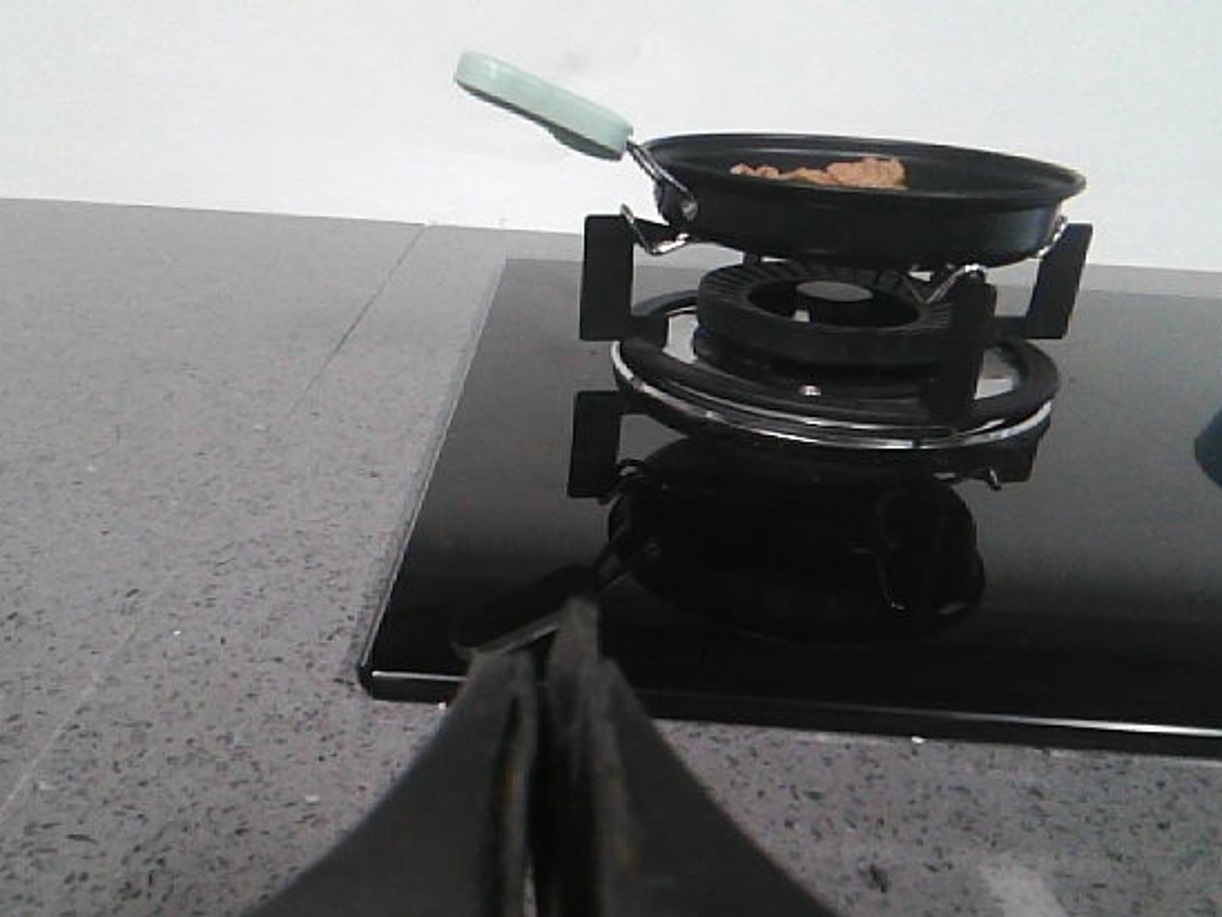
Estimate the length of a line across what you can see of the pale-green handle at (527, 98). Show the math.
True size ≈ 6.3 cm
Opposite edges: (457, 65), (628, 147)
Size in the image = √((628 - 457)² + (147 - 65)²) = 190 px
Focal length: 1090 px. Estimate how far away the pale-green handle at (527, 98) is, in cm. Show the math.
Distance from the camera = focal length · true size / size in the image = 1090 · 6.3 / 190 = 36.1 cm
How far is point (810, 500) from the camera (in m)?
0.348
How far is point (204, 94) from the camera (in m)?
0.684
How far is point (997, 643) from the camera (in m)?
0.278
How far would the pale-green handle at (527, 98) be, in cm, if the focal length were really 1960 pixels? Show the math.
Distance from the camera = focal length · true size / size in the image = 1960 · 6.3 / 190 = 65.0 cm
